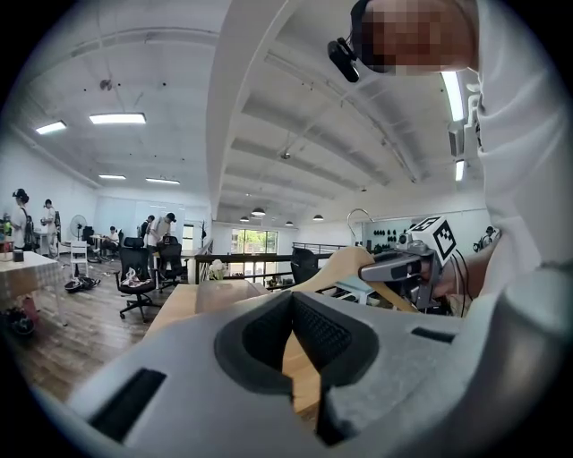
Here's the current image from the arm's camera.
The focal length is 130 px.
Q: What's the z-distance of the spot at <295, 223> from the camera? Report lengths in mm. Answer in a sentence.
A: The distance from the camera to the spot at <295, 223> is 6862 mm.
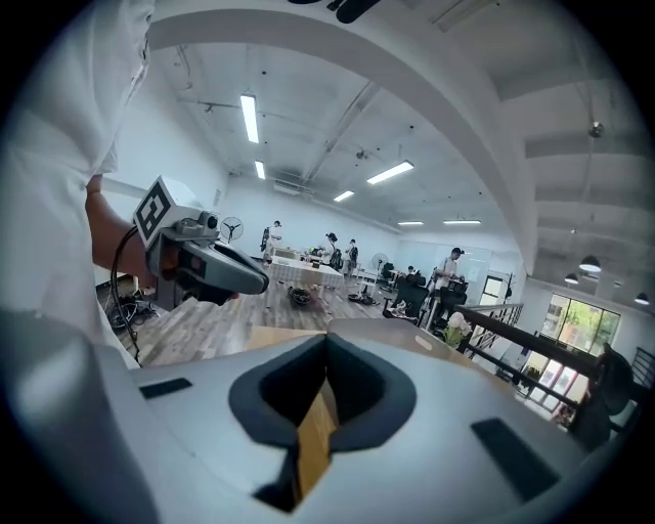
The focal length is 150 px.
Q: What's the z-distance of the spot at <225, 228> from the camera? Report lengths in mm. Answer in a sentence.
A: The distance from the camera to the spot at <225, 228> is 4514 mm.
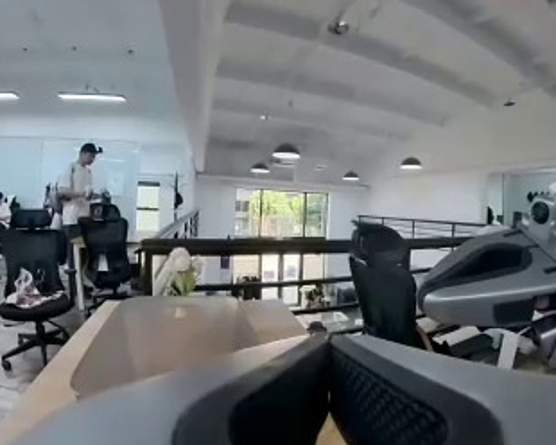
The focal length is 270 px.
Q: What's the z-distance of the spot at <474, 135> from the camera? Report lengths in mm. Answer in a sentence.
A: The distance from the camera to the spot at <474, 135> is 4873 mm.
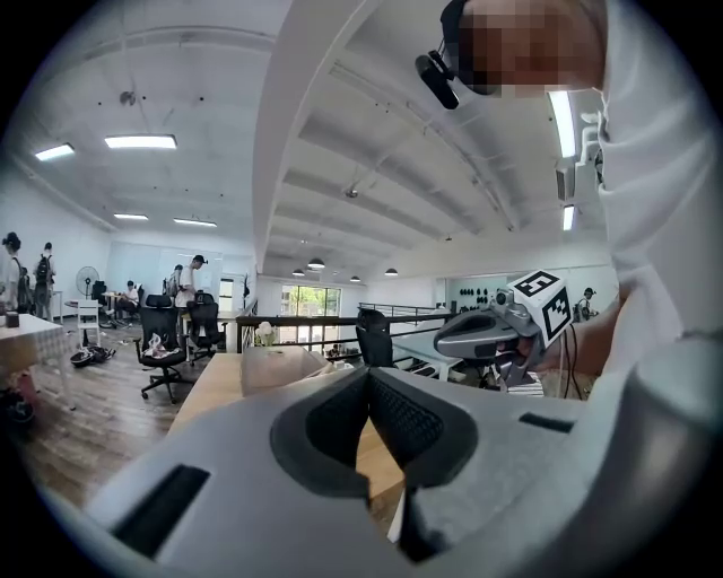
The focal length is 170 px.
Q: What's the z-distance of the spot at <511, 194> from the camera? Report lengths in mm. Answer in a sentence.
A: The distance from the camera to the spot at <511, 194> is 2687 mm.
